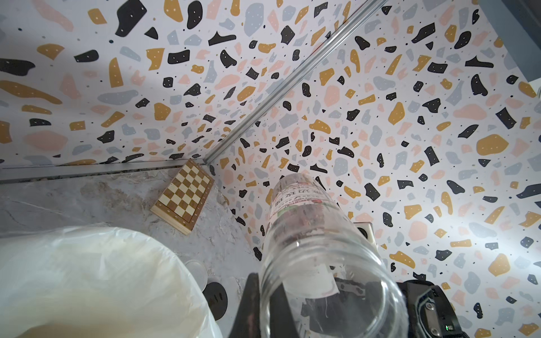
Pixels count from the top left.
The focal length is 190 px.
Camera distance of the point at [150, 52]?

approx. 328 millimeters

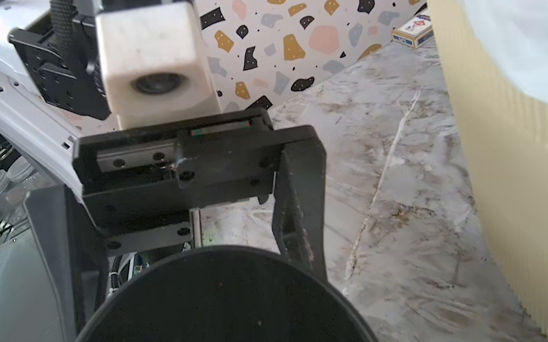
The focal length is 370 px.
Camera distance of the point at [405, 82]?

approx. 590 millimeters

